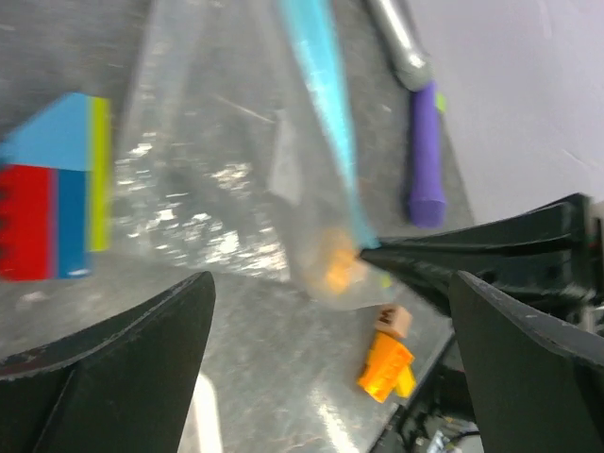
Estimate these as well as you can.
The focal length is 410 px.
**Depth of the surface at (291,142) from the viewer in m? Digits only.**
0.407

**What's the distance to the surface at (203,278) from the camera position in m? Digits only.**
0.141

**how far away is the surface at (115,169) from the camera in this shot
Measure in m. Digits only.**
0.297

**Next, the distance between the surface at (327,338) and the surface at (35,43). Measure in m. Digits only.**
0.339

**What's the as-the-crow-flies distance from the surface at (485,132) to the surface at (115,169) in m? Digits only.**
0.563

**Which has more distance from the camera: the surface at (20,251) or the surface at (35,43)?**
surface at (35,43)

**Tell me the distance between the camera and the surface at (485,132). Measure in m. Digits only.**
0.642

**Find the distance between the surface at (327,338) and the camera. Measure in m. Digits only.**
0.423

